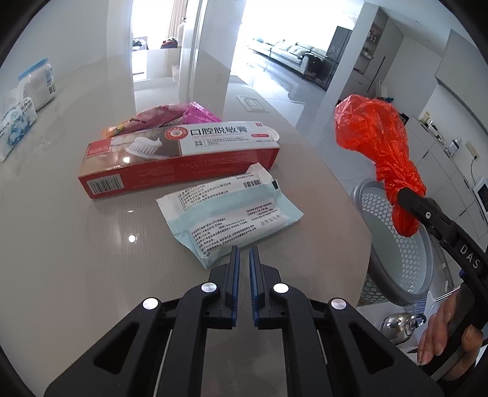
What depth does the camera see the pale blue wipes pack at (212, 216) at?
~145 mm

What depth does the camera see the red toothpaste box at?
~139 mm

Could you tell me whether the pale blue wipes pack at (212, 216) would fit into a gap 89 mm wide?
yep

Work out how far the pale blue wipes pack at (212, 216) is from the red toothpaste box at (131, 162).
~88 mm

